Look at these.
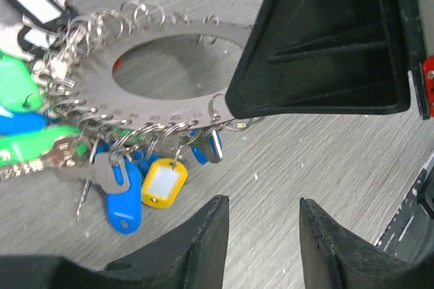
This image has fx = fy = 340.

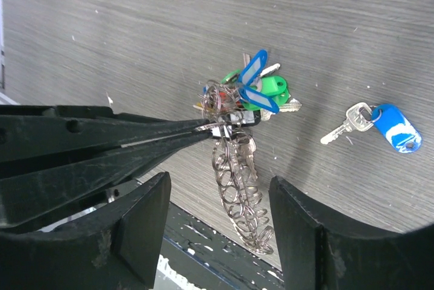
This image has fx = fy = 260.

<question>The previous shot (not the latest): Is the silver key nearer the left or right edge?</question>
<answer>left</answer>
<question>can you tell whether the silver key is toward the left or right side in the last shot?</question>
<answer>right</answer>
